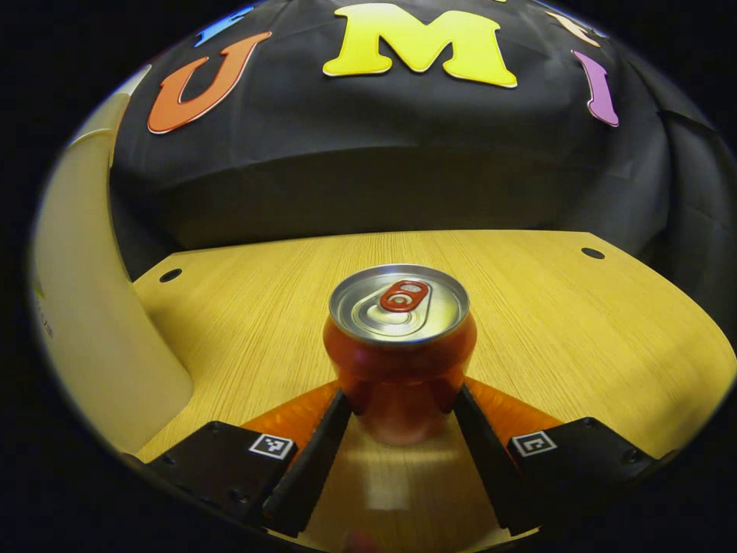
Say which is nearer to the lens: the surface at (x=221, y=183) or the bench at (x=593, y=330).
the bench at (x=593, y=330)

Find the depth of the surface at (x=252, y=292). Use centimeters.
32.6cm

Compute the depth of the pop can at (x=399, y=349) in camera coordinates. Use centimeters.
8.0cm

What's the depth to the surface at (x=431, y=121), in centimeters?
32.4cm

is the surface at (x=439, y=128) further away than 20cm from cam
yes

